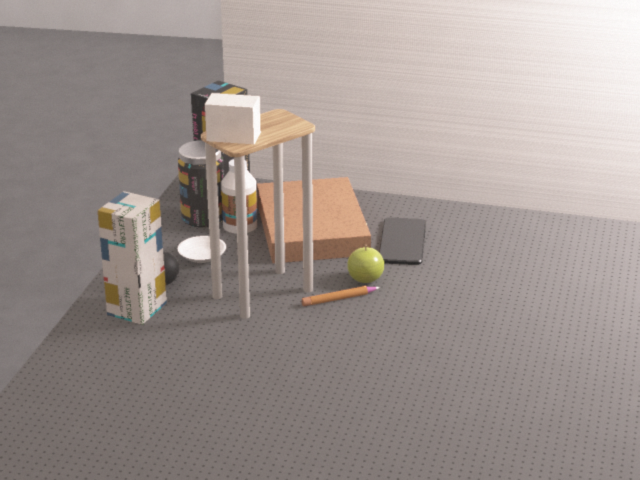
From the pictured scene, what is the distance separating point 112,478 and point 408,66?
3.968ft

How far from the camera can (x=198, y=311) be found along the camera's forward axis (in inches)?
84.71

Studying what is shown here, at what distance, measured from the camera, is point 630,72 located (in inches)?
101.98

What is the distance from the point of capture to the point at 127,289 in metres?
2.098

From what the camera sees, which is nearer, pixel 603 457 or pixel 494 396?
pixel 603 457

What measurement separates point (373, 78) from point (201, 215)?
55.1 centimetres

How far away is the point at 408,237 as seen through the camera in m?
2.343

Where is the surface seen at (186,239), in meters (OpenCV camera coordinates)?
(-0.227, -0.001, 2.320)

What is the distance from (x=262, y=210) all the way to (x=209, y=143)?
372mm

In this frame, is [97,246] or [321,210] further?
[97,246]

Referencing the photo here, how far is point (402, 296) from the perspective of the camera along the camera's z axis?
2.189m

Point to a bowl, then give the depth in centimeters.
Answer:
(198,249), 231.9 centimeters

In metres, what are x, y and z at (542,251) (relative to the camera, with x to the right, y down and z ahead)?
(0.377, 0.020, 2.315)

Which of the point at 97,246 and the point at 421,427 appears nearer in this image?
the point at 421,427

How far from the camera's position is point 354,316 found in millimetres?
2136

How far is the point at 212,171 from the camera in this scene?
2075mm

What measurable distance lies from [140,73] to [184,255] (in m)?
2.649

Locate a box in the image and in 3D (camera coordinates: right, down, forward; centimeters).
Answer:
[330,219], at (1.8, -3.5, 233.6)

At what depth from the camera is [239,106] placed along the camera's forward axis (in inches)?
78.35
